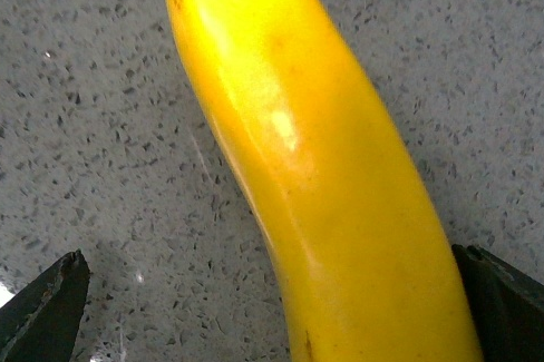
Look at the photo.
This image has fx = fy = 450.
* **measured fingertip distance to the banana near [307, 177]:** 2.5 cm.
